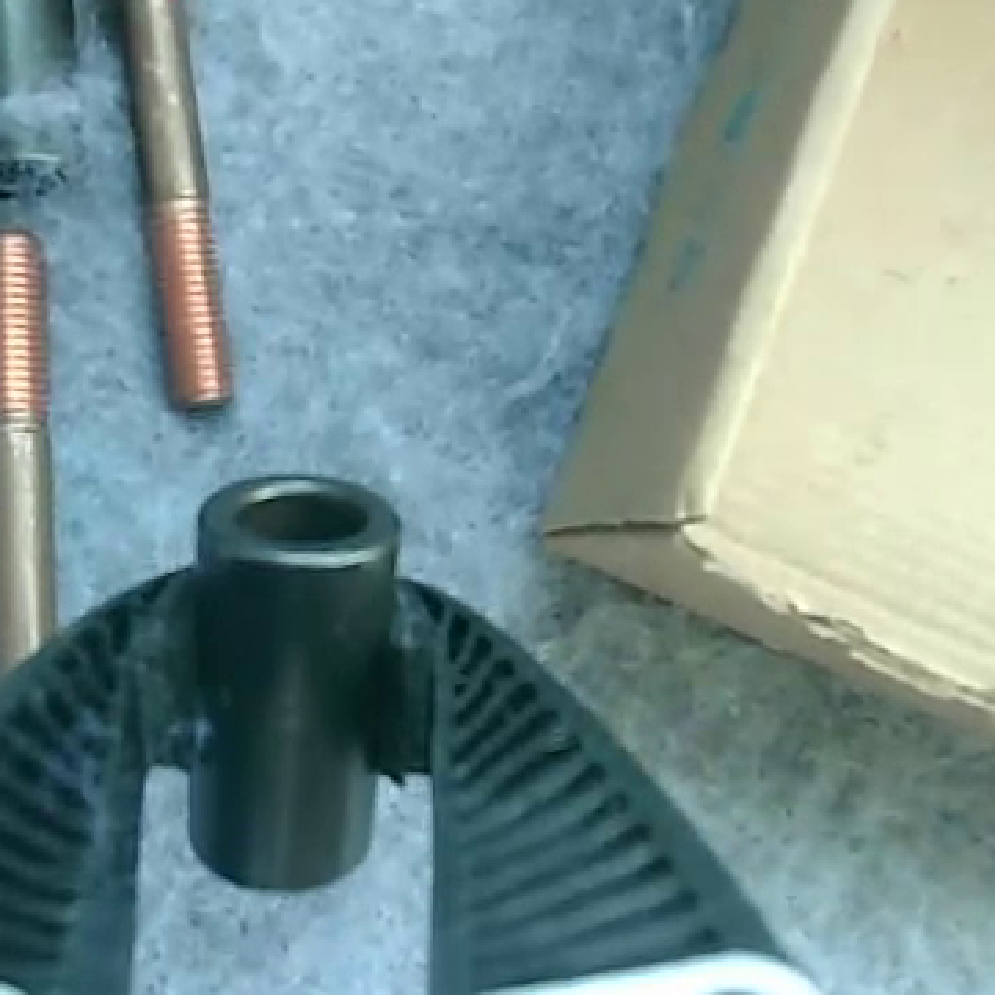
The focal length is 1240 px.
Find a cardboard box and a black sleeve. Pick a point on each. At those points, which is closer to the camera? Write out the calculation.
Cardboard box: pixel (740, 268), depth ≈ 14.6 cm
Black sleeve: pixel (301, 778), depth ≈ 11.9 cm
Depths: 11.9 < 14.6
Closer to the camera: black sleeve
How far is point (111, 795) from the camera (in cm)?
9.4
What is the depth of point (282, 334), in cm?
18.4
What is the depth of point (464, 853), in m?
0.089
